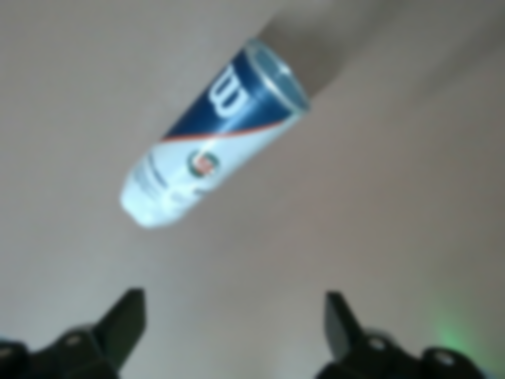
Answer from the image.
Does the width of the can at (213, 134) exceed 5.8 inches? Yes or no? no
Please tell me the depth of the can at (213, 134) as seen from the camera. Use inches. 9.8 inches
